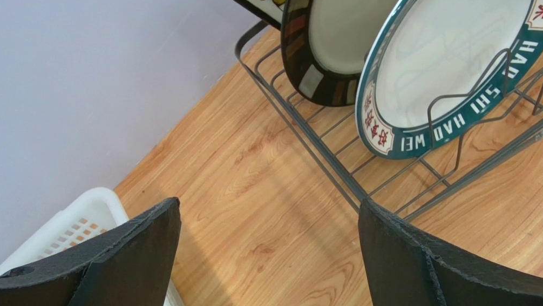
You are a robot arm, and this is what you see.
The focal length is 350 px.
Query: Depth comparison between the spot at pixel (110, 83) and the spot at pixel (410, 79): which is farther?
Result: the spot at pixel (110, 83)
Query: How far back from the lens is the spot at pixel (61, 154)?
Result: about 43.3cm
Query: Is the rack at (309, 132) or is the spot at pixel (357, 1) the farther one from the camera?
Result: the rack at (309, 132)
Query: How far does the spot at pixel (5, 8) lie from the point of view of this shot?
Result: about 32.5cm
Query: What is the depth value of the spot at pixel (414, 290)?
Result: about 9.0cm
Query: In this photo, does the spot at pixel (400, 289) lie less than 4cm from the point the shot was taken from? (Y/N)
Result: N
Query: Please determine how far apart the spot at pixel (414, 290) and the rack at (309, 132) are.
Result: about 33.6cm
